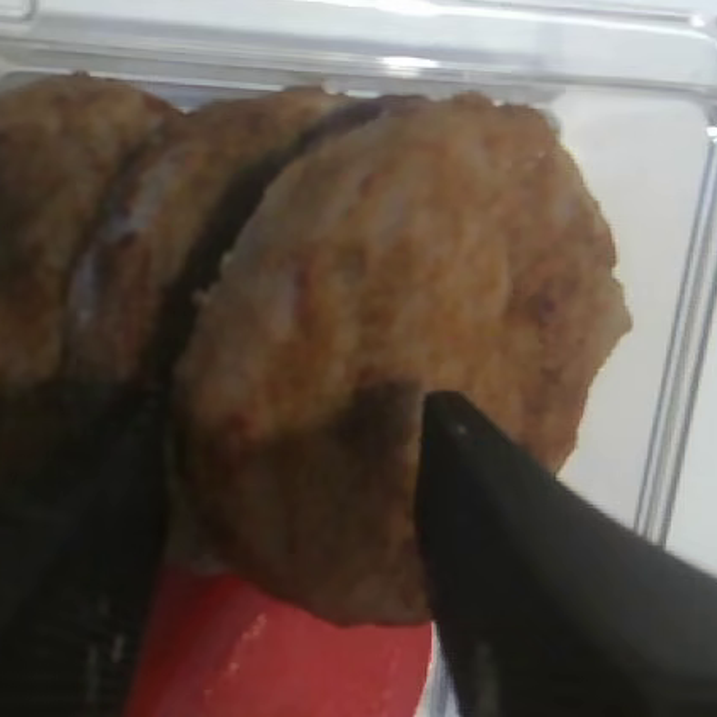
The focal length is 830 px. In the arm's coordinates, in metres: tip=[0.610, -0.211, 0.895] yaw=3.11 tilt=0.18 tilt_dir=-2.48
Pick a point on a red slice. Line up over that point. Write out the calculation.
Red slice: pixel (228, 653)
Going straight down, the gripper lands at: (295, 453)
Gap right in the image: about -0.008 m
Gap up in the image: about -0.053 m
Image right, in the arm's axes = (cos(yaw), sin(yaw)) = (cos(3.11), sin(3.11)) = (-1.000, 0.032)
Image up, in the arm's axes = (-sin(yaw), cos(yaw)) = (-0.032, -1.000)
Move = gap right * image right + gap up * image up = -0.008 * (-1.000, 0.032) + (-0.053) * (-0.032, -1.000) = (0.010, 0.053) m
New position = tip + move = (0.610, -0.211) + (0.010, 0.053) = (0.620, -0.158) m
Distance to move = sqrt(0.010^2 + 0.053^2) = 0.054 m
Lined up to begin with (within 0.02 m)? 0.054 >= 0.02, so no
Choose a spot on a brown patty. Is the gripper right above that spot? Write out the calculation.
Brown patty: pixel (432, 250)
Going straight down, the gripper lands at: (295, 453)
Gap right in the image: about 0.019 m
Gap up in the image: about 0.031 m
Image right, in the arm's axes = (cos(yaw), sin(yaw)) = (cos(3.11), sin(3.11)) = (-1.000, 0.032)
Image up, in the arm's axes = (-sin(yaw), cos(yaw)) = (-0.032, -1.000)
Move = gap right * image right + gap up * image up = 0.019 * (-1.000, 0.032) + 0.031 * (-0.032, -1.000) = (-0.020, -0.030) m
New position = tip + move = (0.610, -0.211) + (-0.020, -0.030) = (0.590, -0.241) m
Distance to move = sqrt((-0.020)^2 + (-0.030)^2) = 0.036 m
Lined up (within 0.02 m)? 0.036 >= 0.02, so no
